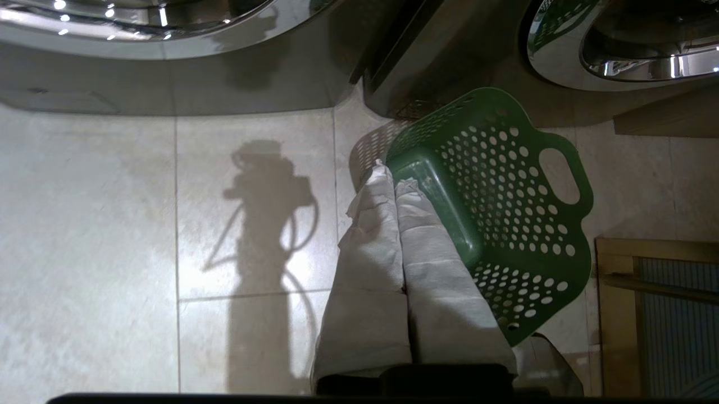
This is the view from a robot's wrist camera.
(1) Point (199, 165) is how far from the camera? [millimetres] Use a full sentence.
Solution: From where the picture was taken, point (199, 165) is about 759 mm away.
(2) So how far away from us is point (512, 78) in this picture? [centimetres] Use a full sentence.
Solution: In camera coordinates, point (512, 78) has a depth of 61.5 cm.
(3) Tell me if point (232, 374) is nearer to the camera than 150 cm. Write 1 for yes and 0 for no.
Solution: 1
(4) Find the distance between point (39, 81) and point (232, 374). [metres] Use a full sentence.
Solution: The estimated distance from point (232, 374) to point (39, 81) is 0.607 m.
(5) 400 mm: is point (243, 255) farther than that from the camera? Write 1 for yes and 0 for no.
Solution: 1
